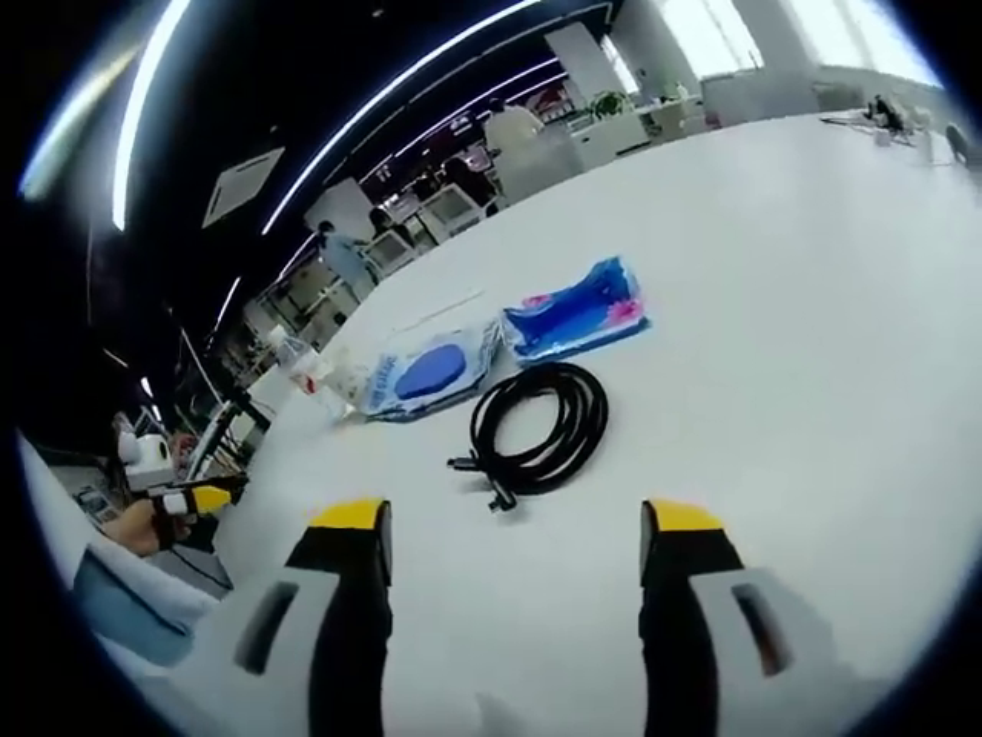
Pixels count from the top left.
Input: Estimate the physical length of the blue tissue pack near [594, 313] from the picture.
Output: 13.9 centimetres end to end.
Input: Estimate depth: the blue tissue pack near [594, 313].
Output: About 29.3 centimetres from the camera.
